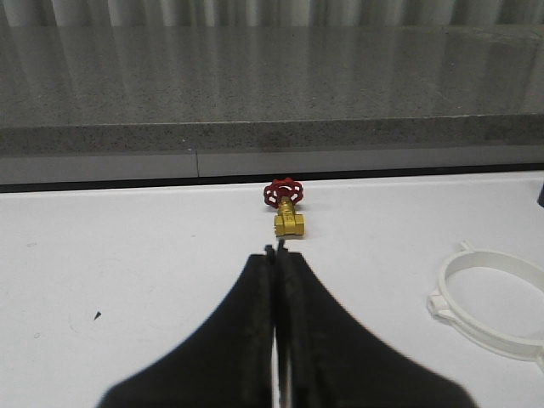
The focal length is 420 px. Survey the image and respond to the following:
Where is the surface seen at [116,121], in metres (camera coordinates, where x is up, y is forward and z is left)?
(0.083, 0.546, 0.203)

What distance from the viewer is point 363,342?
76 mm

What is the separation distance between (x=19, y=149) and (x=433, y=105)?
0.567 meters

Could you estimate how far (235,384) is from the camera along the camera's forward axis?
61 millimetres

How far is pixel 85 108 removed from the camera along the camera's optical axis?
0.583m

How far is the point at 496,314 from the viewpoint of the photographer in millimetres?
402

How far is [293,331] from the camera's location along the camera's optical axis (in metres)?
0.083

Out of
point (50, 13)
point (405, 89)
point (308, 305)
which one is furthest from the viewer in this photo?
point (50, 13)

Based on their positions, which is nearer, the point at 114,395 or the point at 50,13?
the point at 114,395

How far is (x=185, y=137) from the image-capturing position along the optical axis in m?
0.557

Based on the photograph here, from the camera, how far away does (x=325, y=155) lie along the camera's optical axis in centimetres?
59.5

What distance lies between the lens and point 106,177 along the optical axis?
0.589 meters

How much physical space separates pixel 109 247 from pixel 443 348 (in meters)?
0.363

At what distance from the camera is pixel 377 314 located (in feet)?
1.311

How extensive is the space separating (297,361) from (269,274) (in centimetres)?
3.8

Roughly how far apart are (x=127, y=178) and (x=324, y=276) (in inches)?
12.56

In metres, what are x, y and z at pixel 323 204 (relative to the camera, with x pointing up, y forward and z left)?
(-0.026, 0.558, -0.068)

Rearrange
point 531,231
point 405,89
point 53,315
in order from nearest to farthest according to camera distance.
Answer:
1. point 53,315
2. point 531,231
3. point 405,89

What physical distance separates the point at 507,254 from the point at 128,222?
0.440m

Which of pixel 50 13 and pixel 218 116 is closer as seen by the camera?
pixel 218 116

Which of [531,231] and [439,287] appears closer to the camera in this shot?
[439,287]

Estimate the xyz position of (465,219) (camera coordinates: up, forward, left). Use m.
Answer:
(-0.044, 0.531, -0.244)

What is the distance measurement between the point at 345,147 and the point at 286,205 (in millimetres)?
140
